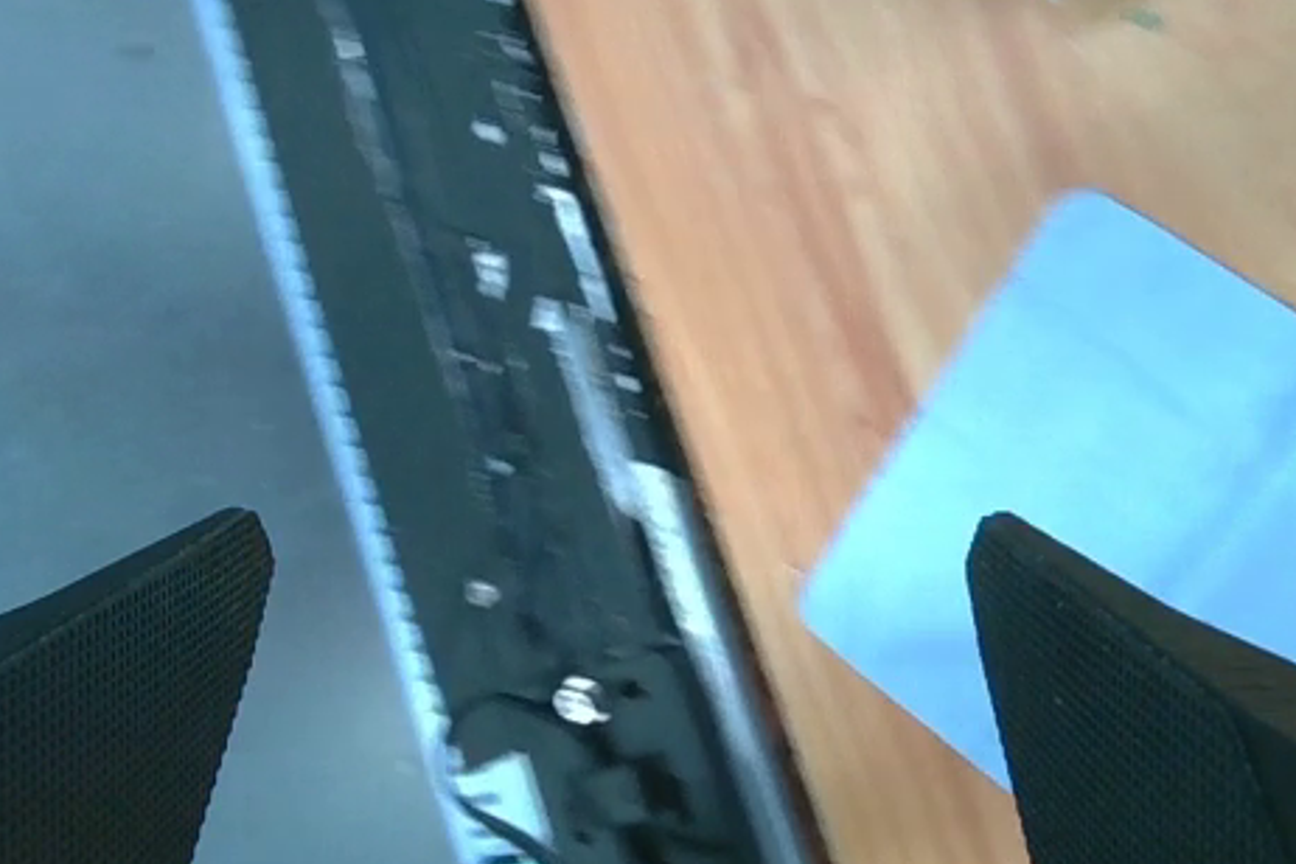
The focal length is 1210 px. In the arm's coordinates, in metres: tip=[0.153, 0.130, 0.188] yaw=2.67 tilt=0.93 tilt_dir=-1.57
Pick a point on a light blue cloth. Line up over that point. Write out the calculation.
Light blue cloth: pixel (1154, 416)
Spot straight below the gripper: (1010, 420)
Error right in the image ≈ 0.033 m
Error up in the image ≈ 0.003 m
Image right, in the arm's axes = (cos(yaw), sin(yaw)) = (cos(2.67), sin(2.67)) = (-0.891, 0.454)
Image up, in the arm's axes = (-sin(yaw), cos(yaw)) = (-0.454, -0.891)
Move = error right × image right + error up × image up = 0.033 × (-0.891, 0.454) + 0.003 × (-0.454, -0.891) = (-0.031, 0.012) m
Goal = tip + move = (0.153, 0.130) + (-0.031, 0.012) = (0.122, 0.142) m
Length of the move = √((-0.031)² + 0.012²) = 0.033 m
Lined up before the move (within 0.02 m)? 0.033 ≥ 0.02, so no
